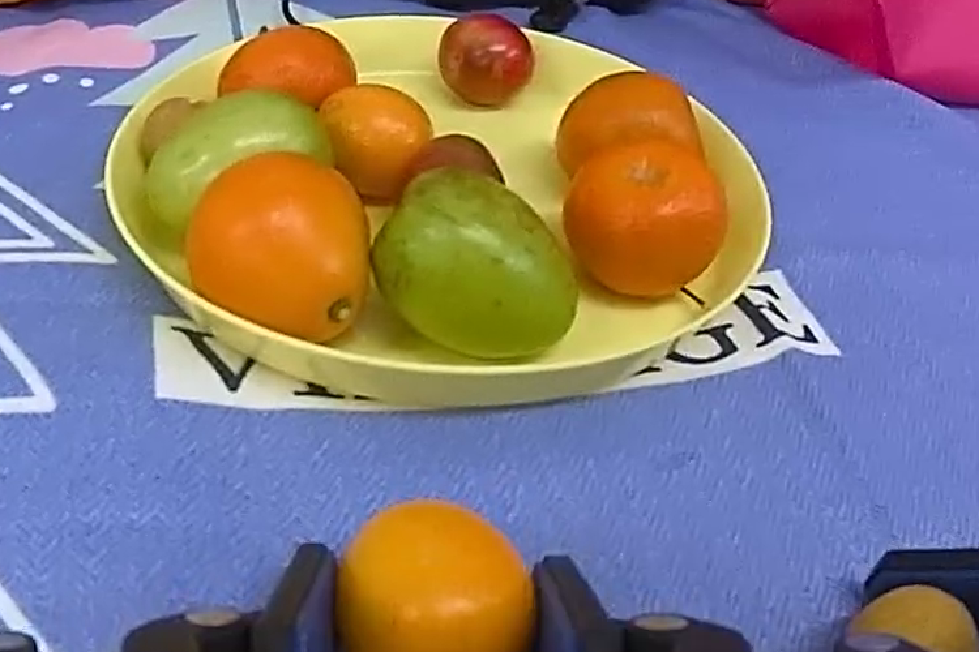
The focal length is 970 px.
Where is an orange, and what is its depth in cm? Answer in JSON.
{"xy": [431, 597], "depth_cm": 13.7}
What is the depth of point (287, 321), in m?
0.205
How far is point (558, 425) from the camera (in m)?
0.208
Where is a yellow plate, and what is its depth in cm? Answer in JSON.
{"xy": [380, 361], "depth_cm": 19.7}
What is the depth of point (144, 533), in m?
0.171
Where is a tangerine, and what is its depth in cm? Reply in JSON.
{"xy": [648, 214], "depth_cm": 22.7}
